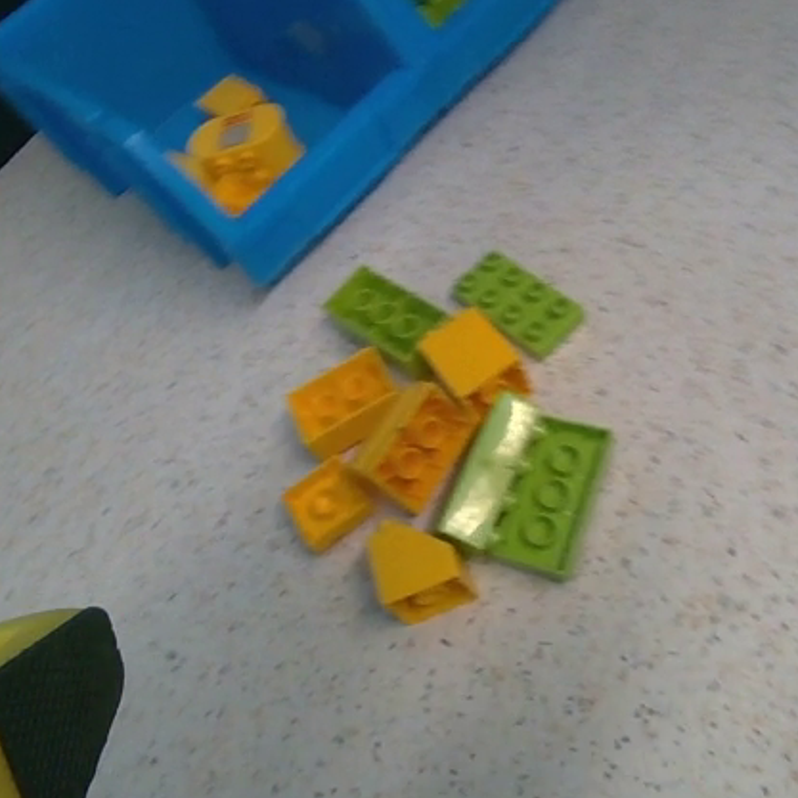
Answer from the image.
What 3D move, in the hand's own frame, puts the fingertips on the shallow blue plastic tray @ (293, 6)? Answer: left 10.7 centimeters / up 7.0 centimeters / forward 41.6 centimeters
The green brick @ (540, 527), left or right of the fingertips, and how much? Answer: right 2.7 centimeters
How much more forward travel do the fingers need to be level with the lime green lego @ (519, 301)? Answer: approximately 26.9 centimeters
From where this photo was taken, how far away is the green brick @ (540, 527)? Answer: approximately 29.7 centimeters
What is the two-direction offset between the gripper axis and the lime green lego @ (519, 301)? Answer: right 2.2 centimeters / down 5.7 centimeters
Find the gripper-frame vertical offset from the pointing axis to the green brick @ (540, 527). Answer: down 11.5 centimeters
